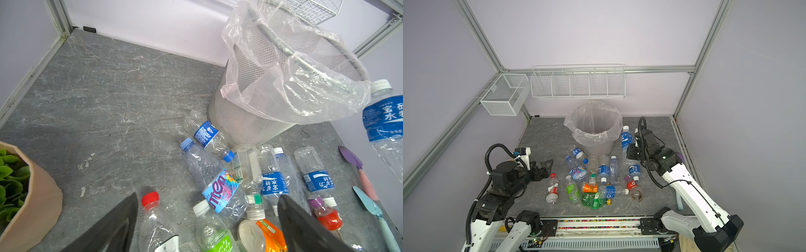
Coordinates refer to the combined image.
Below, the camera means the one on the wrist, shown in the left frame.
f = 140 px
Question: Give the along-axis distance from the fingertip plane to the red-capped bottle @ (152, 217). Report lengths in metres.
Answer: Something like 0.097 metres.

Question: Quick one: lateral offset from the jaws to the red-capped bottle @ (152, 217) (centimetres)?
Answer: About 9.1 centimetres left.

